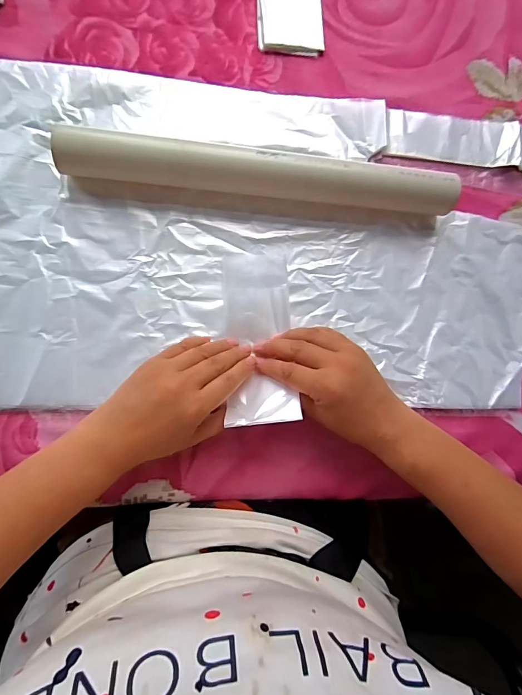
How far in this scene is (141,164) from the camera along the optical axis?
1.044 feet

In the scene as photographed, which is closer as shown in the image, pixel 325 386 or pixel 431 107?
pixel 325 386

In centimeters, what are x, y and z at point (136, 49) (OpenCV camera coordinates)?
(-11.9, -28.3, 34.7)

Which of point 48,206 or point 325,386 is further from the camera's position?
point 48,206

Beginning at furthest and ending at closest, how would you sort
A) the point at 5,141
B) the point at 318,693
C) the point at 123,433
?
the point at 5,141, the point at 123,433, the point at 318,693

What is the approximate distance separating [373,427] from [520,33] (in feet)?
1.53

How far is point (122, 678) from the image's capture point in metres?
0.18

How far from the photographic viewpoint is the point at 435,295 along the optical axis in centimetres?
37.1

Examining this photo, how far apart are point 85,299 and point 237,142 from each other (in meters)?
0.20

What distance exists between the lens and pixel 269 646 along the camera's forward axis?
0.19m

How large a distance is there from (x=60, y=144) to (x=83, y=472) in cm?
25.7

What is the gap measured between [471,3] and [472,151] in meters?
0.17

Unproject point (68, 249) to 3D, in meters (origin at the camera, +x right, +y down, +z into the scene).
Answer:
(-0.171, -0.087, 0.328)

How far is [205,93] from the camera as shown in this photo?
0.35 meters

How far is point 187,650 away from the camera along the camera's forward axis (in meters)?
0.19

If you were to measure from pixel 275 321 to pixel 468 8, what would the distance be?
40.3 centimetres

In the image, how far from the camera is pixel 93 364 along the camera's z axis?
324 mm

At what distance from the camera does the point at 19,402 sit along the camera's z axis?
0.31 metres

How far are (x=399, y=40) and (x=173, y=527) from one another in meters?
0.53

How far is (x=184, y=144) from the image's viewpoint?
31.0cm

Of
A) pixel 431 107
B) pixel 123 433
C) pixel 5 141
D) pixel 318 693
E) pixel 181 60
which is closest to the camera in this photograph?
pixel 318 693

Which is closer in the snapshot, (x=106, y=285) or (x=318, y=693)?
(x=318, y=693)

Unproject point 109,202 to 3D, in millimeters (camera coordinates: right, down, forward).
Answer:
(-137, -131, 334)
